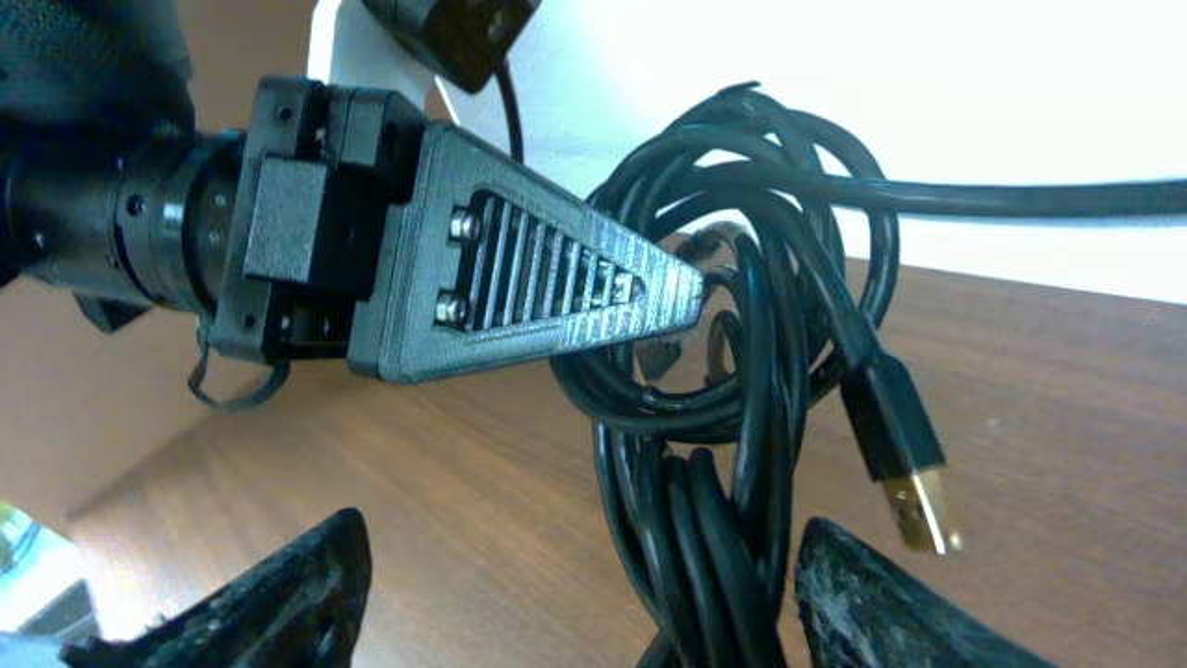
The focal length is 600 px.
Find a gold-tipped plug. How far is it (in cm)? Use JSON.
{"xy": [930, 531], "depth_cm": 9.2}
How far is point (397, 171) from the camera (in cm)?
14.2
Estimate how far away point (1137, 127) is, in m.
0.47
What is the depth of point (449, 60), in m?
0.17
